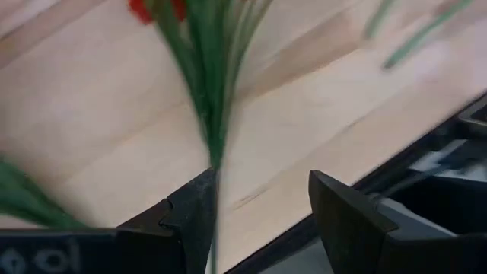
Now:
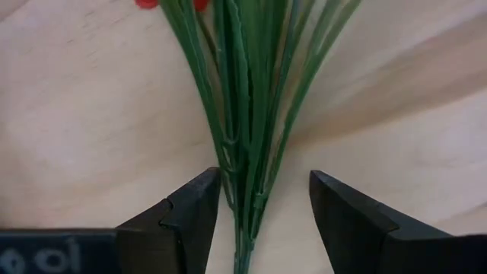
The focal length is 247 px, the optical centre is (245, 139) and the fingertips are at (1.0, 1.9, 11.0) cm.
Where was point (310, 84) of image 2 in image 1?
[240, 64]
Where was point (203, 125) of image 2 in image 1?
[181, 93]
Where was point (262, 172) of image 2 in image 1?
[221, 113]
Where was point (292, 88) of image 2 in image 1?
[232, 67]
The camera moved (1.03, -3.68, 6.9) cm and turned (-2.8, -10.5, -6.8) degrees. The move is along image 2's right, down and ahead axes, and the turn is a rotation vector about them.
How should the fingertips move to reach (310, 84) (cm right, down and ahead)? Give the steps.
Same point in image 1: (240, 64)
Lens distortion: small
Corrected for the turn = (240, 64) rotated by (2.8, 10.5, 6.8) degrees = (296, 52)
Shift in y = 52 - 84 = -32 px
Pixels from centre = 52 - 139 = -87 px
Depth = (focal length · move down - pixels from centre · move ahead) / shift = (247 · (-3.68) - (-87) · 6.9) / (-32) = (-908.96 - (-600.3)) / (-32) = -308.66 / (-32) = 9.6 cm
Right of the camera = (x - centre x) · depth / focal length = (310 - 245) · 9.6 / 247 = 2.5 cm
Down from the camera = (y - centre y) · depth / focal length = (84 - 139) · 9.6 / 247 = -2.1 cm
From the fingertips = (right, down, depth) - fingertips = (2.5, -2.1, 9.6) - (1.0, 1.9, 11.0) = (1.5, -4.0, -1.4) cm
Between the fingers? no
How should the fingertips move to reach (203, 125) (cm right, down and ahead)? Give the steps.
Same point in image 1: (181, 93)
Lens distortion: small
Corrected for the turn = (181, 93) rotated by (2.8, 10.5, 6.8) degrees = (234, 77)
Shift in y = 77 - 125 = -48 px
Pixels from centre = 77 - 139 = -62 px
Depth = (focal length · move down - pixels from centre · move ahead) / shift = (247 · (-3.68) - (-62) · 6.9) / (-48) = (-908.96 - (-427.8)) / (-48) = -481.16 / (-48) = 10.0 cm
Right of the camera = (x - centre x) · depth / focal length = (203 - 245) · 10.0 / 247 = -1.7 cm
Down from the camera = (y - centre y) · depth / focal length = (125 - 139) · 10.0 / 247 = -0.6 cm
From the fingertips = (right, down, depth) - fingertips = (-1.7, -0.6, 10.0) - (1.0, 1.9, 11.0) = (-2.7, -2.5, -1.0) cm
Between the fingers? no
